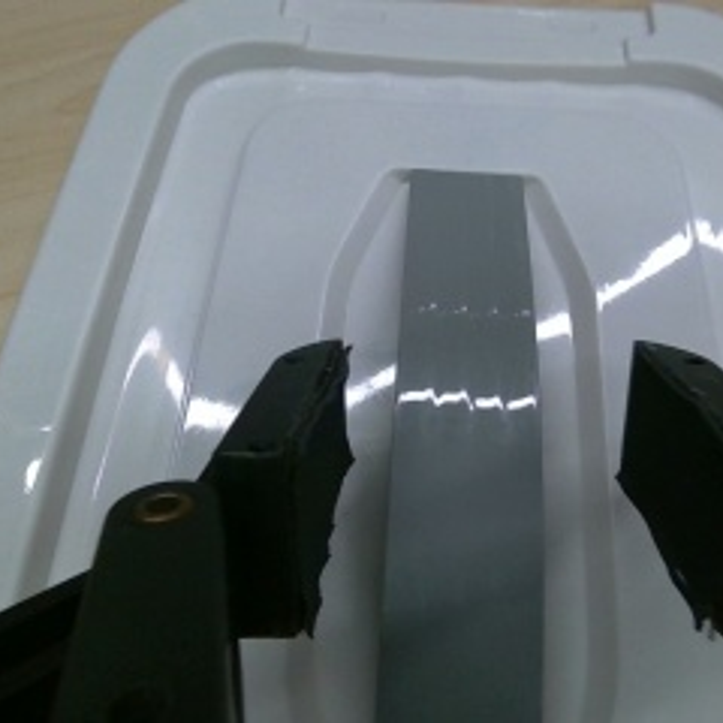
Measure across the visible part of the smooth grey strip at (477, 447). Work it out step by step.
Actual size ≈ 2.4 cm
Endpoints: (393, 447), (537, 447)
Apparent size = 537 - 393 = 144 px
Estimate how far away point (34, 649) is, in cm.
6.5
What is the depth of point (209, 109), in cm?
15.7
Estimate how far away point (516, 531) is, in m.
0.104
